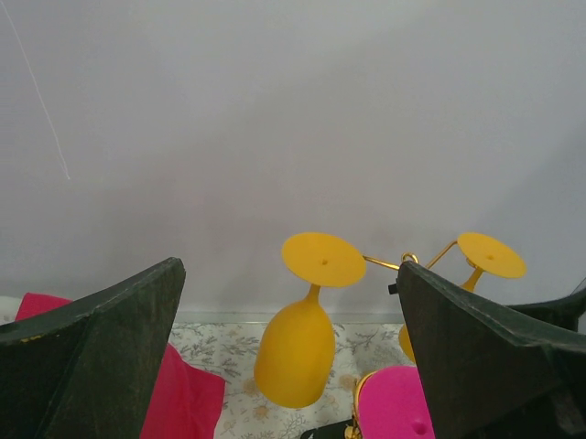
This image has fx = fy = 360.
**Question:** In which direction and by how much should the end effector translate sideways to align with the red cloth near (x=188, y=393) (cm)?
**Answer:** left: 13.1

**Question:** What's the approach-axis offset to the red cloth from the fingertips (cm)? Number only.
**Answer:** 4.0

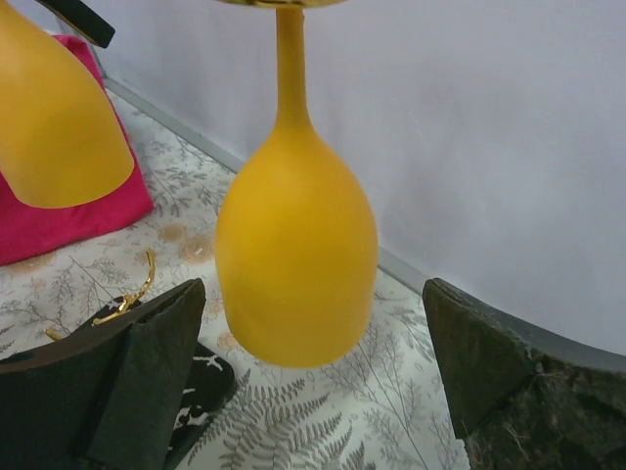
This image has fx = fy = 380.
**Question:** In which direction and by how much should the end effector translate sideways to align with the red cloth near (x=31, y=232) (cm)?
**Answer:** left: 29.5

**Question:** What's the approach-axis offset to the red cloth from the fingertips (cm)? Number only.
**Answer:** 17.5

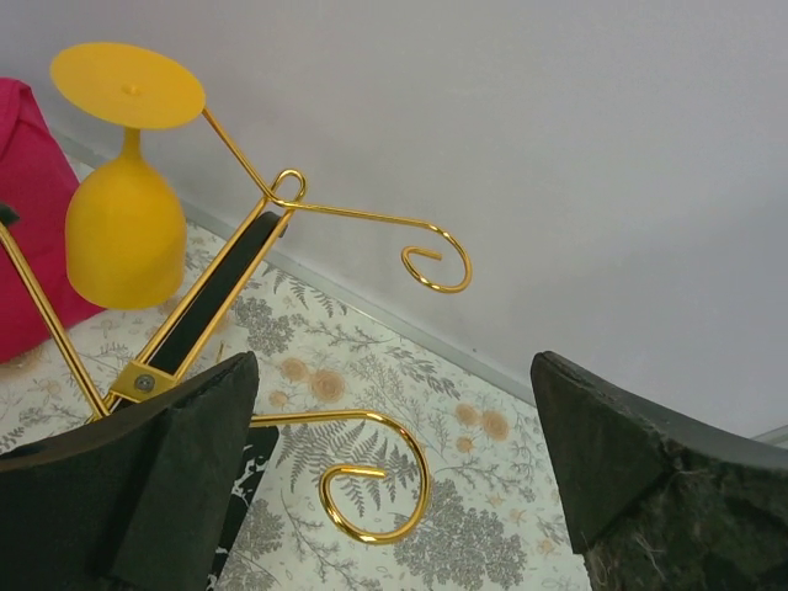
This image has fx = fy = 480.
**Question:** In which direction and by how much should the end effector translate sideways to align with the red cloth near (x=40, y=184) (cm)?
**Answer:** left: 31.3

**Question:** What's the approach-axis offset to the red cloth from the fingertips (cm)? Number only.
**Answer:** 26.3

